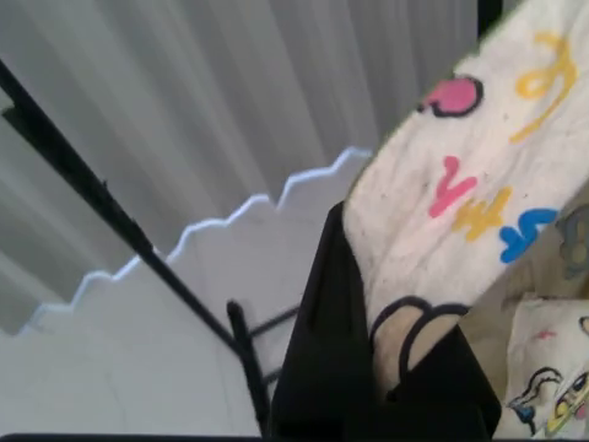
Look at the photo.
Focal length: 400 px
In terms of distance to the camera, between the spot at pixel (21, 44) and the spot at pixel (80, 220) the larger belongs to the spot at pixel (80, 220).
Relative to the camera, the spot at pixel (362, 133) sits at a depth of 142 centimeters.
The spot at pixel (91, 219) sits 132 centimeters from the camera.
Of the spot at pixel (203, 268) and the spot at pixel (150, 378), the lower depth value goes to the spot at pixel (150, 378).
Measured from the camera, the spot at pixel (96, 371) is 117 centimeters away.
